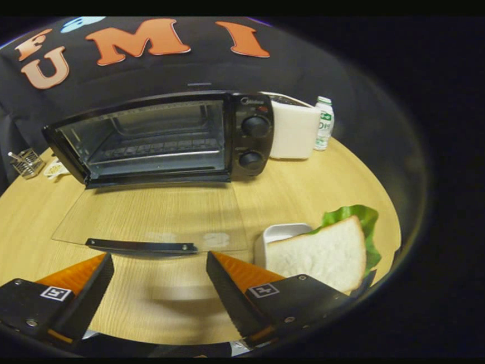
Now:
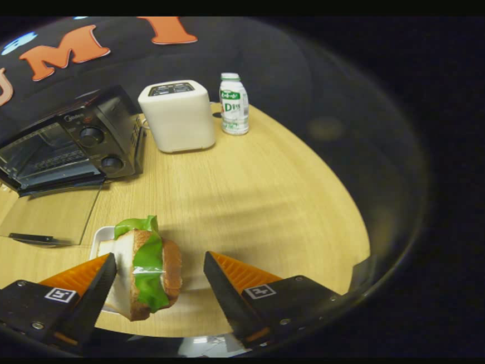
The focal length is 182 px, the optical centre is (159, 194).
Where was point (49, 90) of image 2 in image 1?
[111, 78]
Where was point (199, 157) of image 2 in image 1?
[300, 166]
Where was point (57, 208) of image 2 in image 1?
[154, 206]
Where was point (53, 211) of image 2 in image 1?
[148, 210]
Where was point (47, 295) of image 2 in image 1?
on the gripper
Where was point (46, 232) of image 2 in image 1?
[142, 236]
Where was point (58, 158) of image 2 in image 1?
[144, 148]
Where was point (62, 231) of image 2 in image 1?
[172, 234]
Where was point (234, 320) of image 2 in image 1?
on the gripper
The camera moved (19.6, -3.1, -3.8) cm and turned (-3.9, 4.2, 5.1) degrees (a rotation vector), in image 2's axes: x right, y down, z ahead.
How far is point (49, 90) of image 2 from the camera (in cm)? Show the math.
In image 1: (111, 78)
Lens distortion: too large to triangulate
Estimated depth ≈ 50.3 cm
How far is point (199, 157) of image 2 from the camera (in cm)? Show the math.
In image 1: (300, 166)
Lens distortion: too large to triangulate
Estimated depth ≈ 35.4 cm
